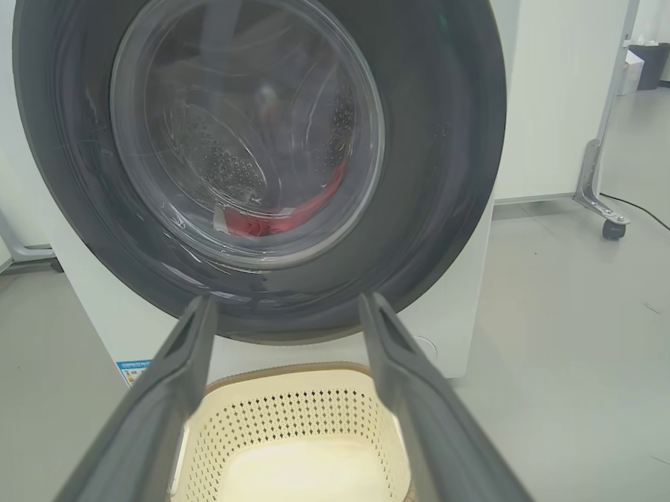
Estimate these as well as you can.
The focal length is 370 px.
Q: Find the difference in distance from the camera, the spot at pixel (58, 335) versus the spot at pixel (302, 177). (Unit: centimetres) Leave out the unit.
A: 31.5
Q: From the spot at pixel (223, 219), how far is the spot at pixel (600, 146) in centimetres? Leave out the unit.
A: 110.6
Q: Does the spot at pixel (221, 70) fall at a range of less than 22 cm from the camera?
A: no
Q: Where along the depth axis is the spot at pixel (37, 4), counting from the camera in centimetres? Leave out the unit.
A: 29.6
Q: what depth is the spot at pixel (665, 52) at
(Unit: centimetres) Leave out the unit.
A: 255.6
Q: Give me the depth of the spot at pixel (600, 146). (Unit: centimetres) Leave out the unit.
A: 111.5
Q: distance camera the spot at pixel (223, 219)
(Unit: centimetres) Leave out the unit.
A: 50.4
